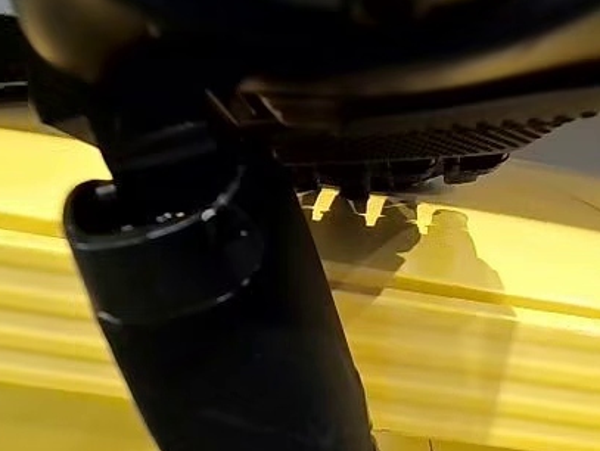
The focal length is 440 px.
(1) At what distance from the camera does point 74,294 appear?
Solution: Point 74,294 sits about 5.0in away.
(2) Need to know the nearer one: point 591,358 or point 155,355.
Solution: Point 155,355 is closer to the camera.
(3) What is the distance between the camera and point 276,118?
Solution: 2.4in from the camera.
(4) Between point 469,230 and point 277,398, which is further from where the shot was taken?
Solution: Looks like point 469,230.
